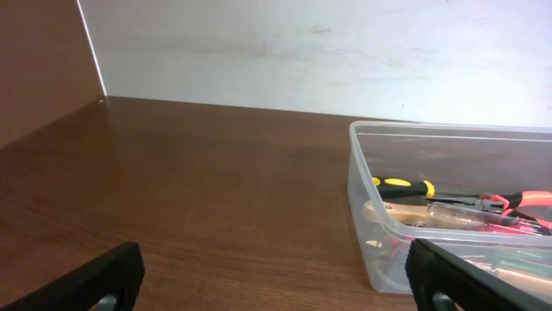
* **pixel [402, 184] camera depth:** 37 centimeters
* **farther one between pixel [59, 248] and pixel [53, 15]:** Pixel [53, 15]
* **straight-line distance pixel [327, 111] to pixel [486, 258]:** 44 centimeters
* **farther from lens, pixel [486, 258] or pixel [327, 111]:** Pixel [327, 111]
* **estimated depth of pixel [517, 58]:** 50 centimeters
